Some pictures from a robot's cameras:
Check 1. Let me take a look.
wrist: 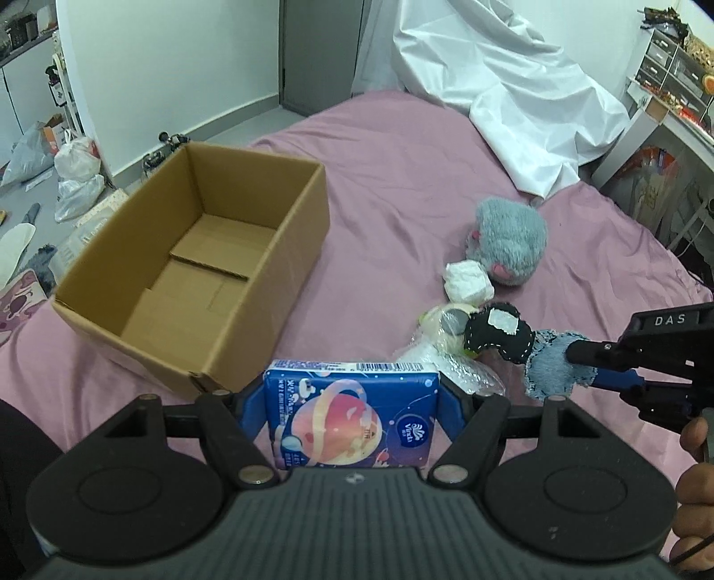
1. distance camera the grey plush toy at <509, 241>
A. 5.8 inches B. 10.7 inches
B
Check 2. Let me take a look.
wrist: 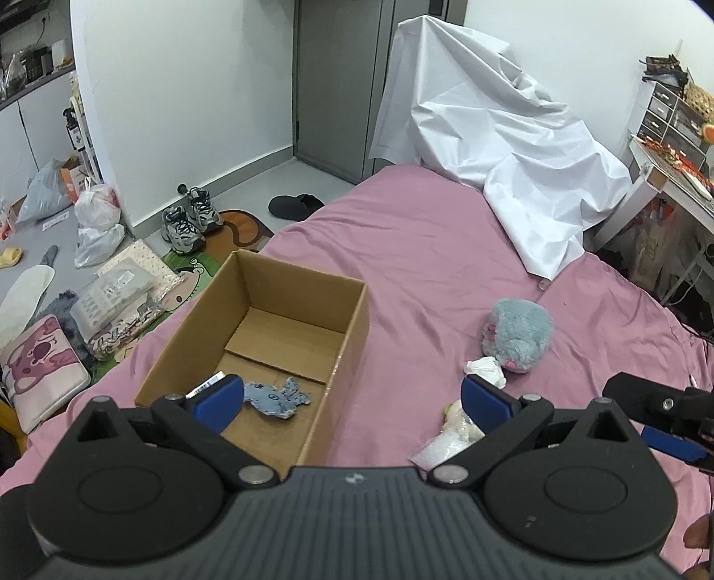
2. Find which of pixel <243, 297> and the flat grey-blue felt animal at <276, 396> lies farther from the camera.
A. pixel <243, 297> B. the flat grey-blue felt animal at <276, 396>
A
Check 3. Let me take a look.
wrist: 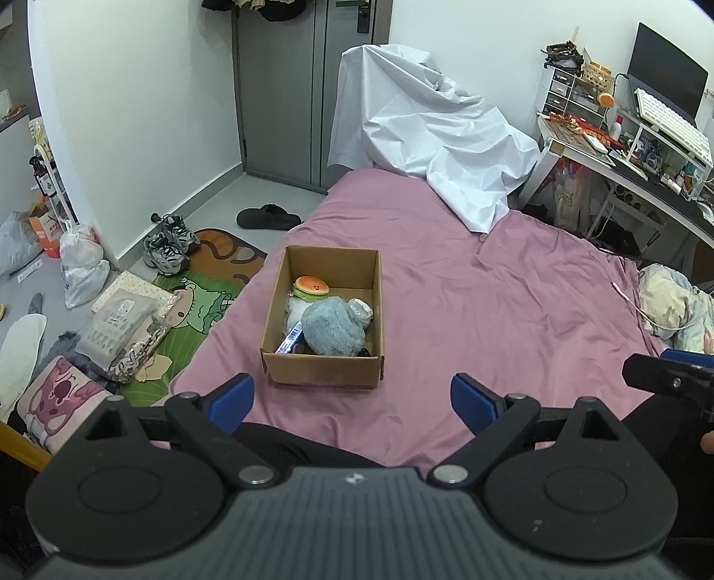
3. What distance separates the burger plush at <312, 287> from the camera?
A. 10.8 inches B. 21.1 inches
B
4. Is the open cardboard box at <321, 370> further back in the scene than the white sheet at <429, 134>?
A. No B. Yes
A
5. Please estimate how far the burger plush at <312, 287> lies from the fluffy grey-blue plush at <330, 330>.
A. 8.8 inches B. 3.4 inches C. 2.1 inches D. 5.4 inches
D
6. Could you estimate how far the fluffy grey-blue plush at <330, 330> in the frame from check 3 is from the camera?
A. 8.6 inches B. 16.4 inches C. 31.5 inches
B
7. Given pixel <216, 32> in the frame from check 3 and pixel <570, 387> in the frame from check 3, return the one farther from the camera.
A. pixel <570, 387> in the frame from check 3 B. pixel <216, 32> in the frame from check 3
B
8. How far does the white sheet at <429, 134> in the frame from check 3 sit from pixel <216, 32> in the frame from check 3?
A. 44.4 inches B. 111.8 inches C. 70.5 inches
A
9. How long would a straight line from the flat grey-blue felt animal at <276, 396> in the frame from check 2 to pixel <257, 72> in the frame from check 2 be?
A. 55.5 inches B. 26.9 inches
A
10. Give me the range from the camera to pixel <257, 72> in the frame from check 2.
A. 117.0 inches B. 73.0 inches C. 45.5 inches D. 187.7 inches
C
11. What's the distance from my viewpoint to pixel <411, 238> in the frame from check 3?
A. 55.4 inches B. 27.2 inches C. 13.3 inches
B
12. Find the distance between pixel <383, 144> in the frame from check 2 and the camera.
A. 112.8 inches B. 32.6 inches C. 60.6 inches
B
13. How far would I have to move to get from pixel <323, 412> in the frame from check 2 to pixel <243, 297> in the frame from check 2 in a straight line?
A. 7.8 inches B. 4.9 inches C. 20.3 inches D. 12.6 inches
A
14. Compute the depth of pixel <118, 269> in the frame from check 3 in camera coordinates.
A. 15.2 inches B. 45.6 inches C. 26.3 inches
B
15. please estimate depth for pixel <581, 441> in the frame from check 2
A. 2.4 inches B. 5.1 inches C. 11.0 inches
A
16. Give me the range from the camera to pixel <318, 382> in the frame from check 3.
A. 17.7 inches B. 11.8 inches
A
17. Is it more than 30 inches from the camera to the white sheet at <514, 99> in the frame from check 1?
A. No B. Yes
A
